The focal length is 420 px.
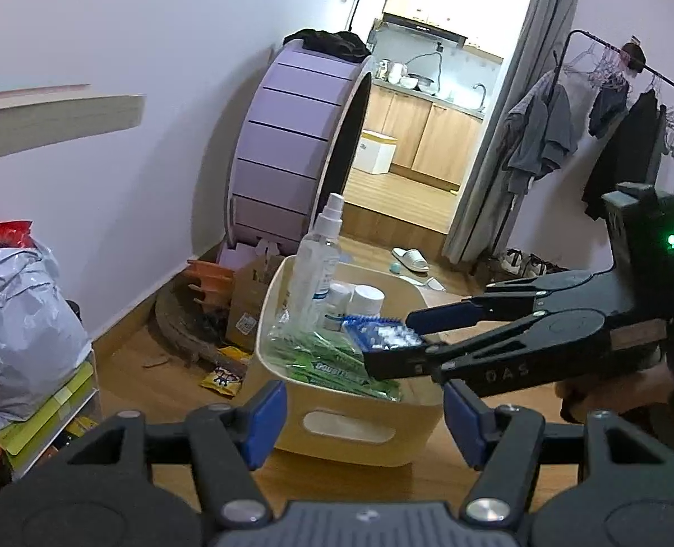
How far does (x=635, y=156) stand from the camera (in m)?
1.547

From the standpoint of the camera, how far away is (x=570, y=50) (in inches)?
65.67

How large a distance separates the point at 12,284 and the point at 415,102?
3.585 m

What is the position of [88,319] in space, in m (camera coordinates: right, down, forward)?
(-0.604, 0.104, 0.881)

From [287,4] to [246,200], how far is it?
0.821 metres

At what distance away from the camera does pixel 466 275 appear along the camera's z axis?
7.430 ft

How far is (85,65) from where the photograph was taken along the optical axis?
59.7 cm

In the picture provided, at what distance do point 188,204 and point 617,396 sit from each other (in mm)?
1284

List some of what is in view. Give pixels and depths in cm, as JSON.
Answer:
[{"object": "packet", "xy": [382, 334], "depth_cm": 26.1}, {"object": "container", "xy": [349, 430], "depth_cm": 26.4}]

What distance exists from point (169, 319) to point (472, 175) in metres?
1.689

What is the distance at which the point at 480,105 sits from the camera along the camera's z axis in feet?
11.785

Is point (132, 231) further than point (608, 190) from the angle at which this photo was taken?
No

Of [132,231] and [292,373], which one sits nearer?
[292,373]

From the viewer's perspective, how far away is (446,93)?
3818 mm

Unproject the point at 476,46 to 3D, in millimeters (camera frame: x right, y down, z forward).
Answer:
(1268, -2154, 3361)

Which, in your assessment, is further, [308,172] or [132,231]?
[308,172]

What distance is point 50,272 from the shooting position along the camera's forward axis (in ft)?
1.903

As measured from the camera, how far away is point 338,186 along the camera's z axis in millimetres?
1888
